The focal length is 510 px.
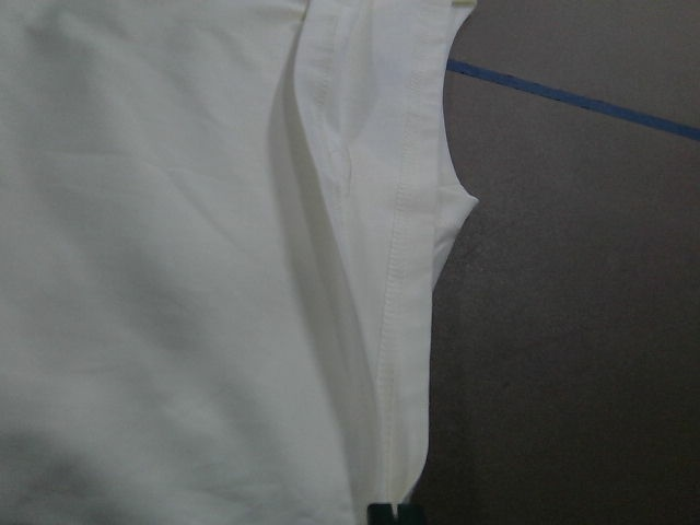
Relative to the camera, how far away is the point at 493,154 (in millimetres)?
279

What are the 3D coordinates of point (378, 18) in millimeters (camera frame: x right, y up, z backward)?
(17, 149, -310)

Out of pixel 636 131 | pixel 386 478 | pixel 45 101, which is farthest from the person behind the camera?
pixel 636 131

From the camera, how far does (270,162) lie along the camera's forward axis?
0.248 meters

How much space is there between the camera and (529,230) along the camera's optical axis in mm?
257

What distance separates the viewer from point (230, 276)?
21.0cm

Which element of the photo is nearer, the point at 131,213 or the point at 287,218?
the point at 131,213

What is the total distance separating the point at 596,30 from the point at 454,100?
0.466ft

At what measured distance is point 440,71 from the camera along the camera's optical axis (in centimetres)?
29.9

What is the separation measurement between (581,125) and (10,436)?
12.46 inches

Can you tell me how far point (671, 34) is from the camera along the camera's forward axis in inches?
14.33

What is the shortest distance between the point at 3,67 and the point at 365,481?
247mm

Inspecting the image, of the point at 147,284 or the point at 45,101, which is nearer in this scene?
the point at 147,284

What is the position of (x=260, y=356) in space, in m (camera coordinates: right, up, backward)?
(-0.035, -0.037, -0.197)

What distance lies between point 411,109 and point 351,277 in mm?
115

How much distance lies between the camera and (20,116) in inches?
8.81

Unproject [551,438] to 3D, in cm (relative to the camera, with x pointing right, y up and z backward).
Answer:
(8.2, -7.2, -20.6)

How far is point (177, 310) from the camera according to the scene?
196mm

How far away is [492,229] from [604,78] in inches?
6.14

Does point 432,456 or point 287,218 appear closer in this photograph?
point 432,456

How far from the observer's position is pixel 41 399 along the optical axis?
17.6 cm

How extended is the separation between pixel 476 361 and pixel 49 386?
16.5 centimetres

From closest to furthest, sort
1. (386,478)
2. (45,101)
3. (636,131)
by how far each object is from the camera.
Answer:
(386,478) → (45,101) → (636,131)
